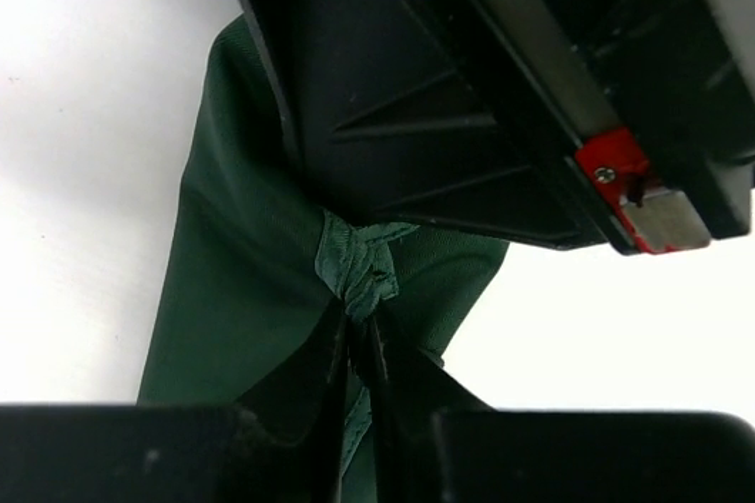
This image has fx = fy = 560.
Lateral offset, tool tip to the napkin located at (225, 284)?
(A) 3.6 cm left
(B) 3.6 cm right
(A)
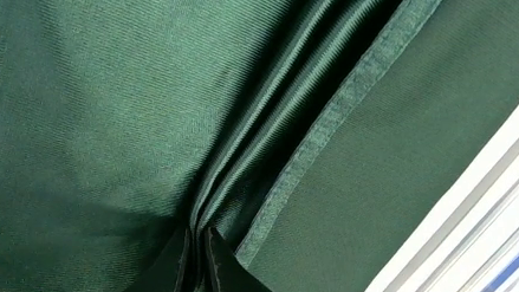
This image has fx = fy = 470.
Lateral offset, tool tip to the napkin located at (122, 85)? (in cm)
1.8 cm left
